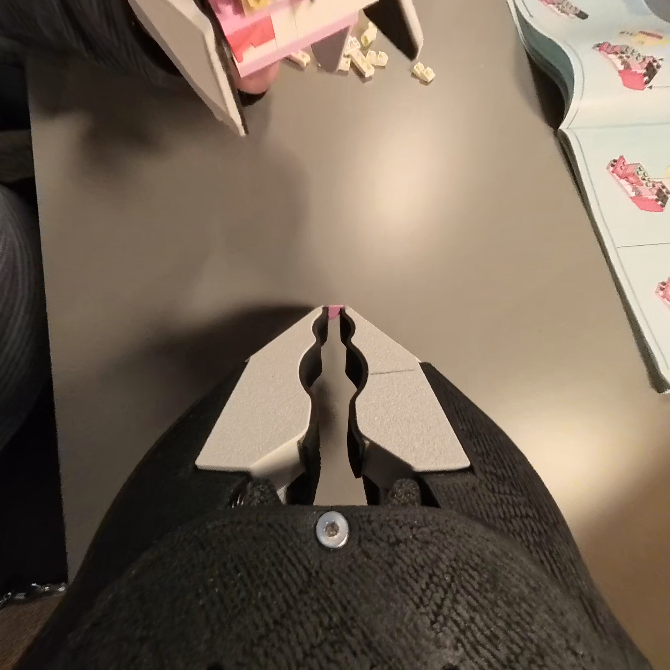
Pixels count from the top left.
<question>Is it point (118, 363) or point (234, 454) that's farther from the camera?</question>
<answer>point (118, 363)</answer>
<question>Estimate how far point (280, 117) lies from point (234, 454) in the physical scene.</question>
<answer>23.4 cm</answer>
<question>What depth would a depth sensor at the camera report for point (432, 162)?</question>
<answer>20.1 cm</answer>
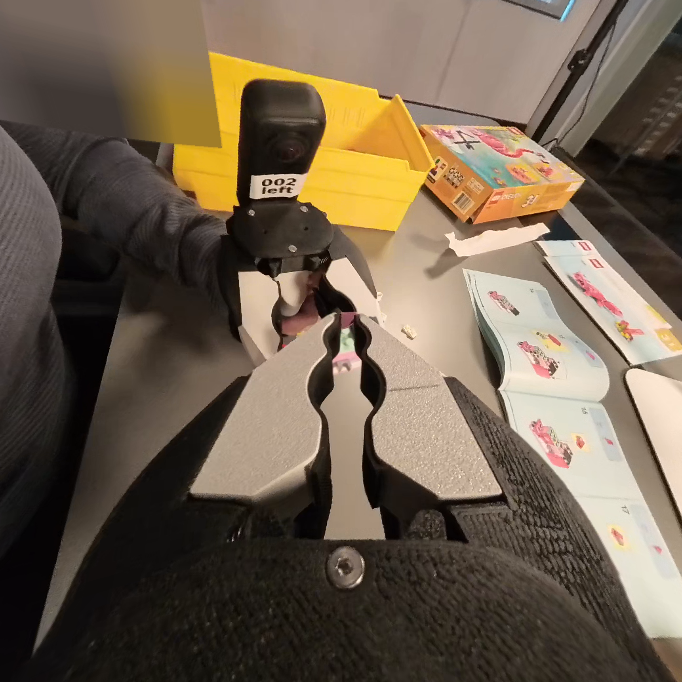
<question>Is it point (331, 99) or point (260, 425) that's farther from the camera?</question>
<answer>point (331, 99)</answer>
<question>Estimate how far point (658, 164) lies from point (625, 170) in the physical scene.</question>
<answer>33.1 cm</answer>
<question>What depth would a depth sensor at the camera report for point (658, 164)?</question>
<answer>301.6 cm</answer>
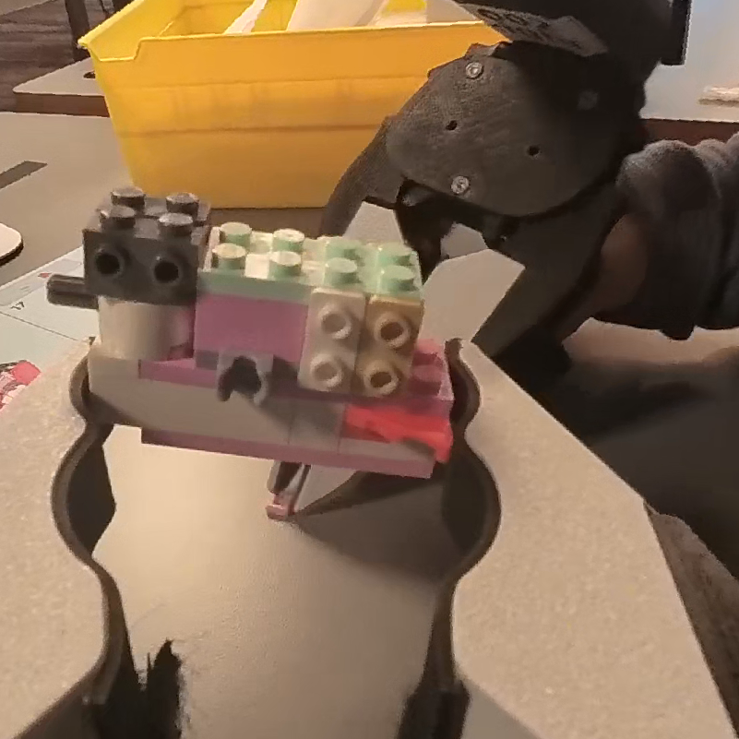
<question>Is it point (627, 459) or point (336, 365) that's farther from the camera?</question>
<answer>point (627, 459)</answer>
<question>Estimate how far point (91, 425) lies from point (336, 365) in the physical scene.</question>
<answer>3.6 cm</answer>
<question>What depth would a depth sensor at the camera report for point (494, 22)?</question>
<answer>23.4 cm</answer>
